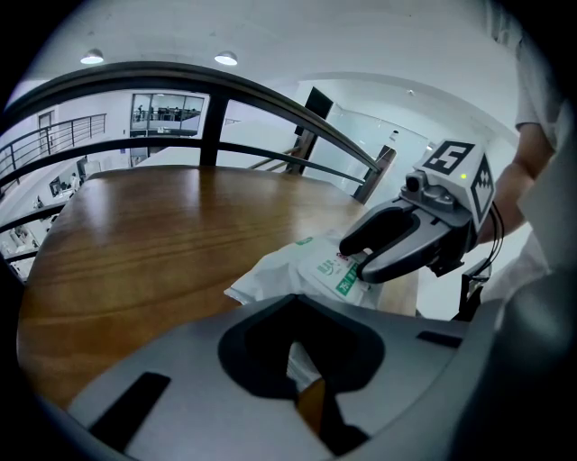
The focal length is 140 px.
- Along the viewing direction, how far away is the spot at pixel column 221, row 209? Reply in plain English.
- The depth is 8.9 in.
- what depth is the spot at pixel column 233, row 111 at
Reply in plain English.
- 146.6 in or so.
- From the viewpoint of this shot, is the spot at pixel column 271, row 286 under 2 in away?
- no
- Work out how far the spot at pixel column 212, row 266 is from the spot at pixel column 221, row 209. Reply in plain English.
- Roughly 4.7 in in a straight line.
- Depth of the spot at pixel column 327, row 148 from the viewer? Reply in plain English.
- Approximately 143.5 in.
